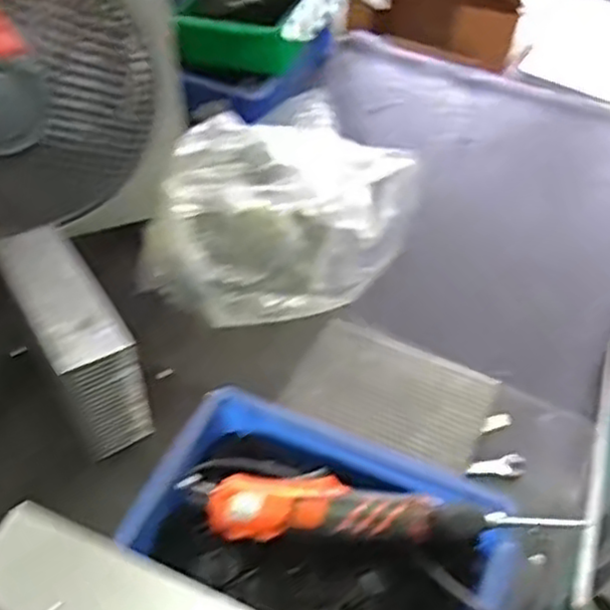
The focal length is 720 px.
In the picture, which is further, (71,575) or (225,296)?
(225,296)

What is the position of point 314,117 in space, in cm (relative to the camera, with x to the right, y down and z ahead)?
(1.2, -25.0, 96.0)

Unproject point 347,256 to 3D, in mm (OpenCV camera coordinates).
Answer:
(50, -57, 848)

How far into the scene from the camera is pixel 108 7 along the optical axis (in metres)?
0.710

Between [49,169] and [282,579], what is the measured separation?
1.658 feet

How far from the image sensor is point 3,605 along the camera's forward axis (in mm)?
406

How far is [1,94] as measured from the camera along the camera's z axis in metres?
0.684

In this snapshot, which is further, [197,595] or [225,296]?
[225,296]

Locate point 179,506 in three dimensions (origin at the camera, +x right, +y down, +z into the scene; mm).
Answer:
(-108, 173, 613)

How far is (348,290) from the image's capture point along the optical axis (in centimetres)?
82.8

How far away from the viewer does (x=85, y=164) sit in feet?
2.655

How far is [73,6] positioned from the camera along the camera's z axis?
0.701 m

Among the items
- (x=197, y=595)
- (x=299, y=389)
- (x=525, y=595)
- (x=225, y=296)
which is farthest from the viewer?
(x=225, y=296)

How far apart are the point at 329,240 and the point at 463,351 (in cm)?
24.7

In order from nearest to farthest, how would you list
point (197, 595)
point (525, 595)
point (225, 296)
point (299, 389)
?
1. point (197, 595)
2. point (525, 595)
3. point (299, 389)
4. point (225, 296)

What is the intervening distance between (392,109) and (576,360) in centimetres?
50.9

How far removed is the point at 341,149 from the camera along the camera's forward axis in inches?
32.53

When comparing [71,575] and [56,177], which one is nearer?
[71,575]

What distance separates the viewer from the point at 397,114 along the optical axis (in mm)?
1163

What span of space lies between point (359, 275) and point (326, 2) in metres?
0.488

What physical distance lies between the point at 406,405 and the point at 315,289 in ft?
0.639

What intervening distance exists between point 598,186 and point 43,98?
727 mm

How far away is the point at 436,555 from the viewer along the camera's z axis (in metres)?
0.585
